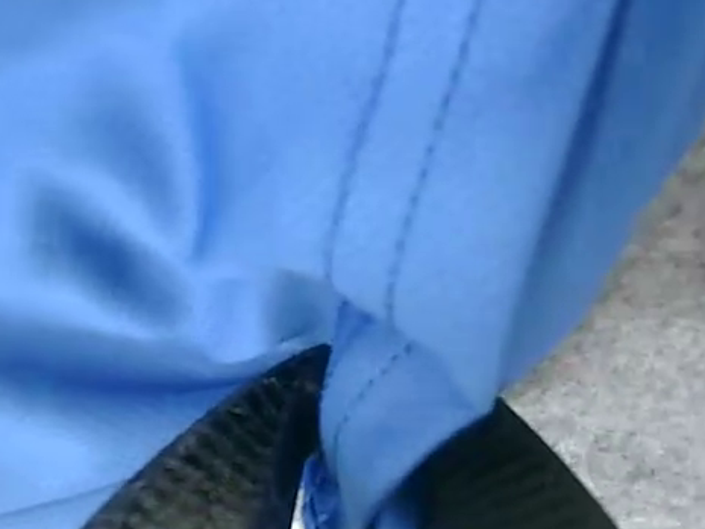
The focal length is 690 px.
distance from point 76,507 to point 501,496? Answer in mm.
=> About 100 mm
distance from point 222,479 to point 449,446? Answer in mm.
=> About 33 mm
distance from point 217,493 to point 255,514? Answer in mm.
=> About 6 mm
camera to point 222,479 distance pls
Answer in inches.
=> About 3.7 in
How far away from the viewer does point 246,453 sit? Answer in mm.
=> About 99 mm
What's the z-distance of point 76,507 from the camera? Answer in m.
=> About 0.150 m
